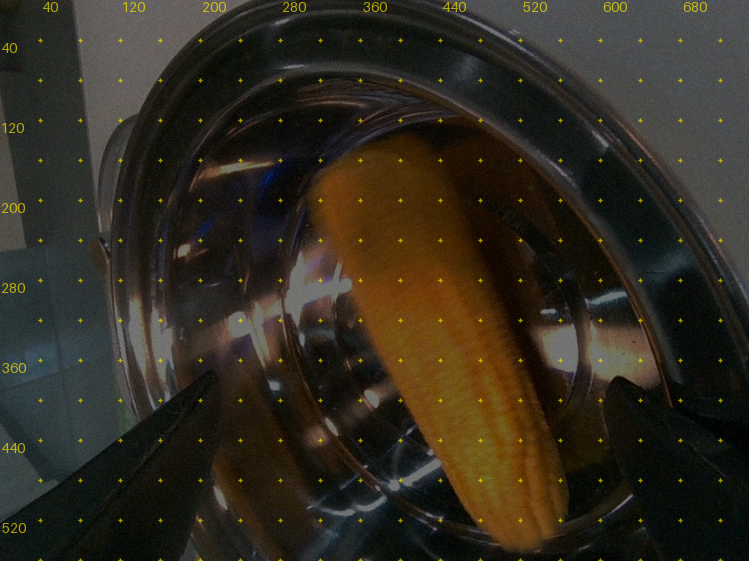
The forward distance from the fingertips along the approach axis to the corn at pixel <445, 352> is 4.7 centimeters.
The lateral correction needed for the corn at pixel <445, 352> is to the right.
